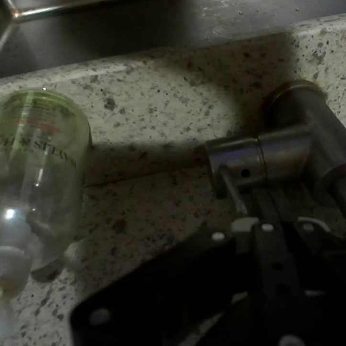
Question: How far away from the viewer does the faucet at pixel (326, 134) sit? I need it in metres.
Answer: 0.257 metres.

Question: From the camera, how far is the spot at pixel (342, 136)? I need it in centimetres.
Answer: 25.3 centimetres.

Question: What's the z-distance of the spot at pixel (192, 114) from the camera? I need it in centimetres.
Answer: 31.5 centimetres.

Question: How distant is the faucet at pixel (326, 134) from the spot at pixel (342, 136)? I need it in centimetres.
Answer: 1.1 centimetres.

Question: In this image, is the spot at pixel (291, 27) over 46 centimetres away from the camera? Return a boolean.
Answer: False

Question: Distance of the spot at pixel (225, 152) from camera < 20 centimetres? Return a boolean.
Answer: False

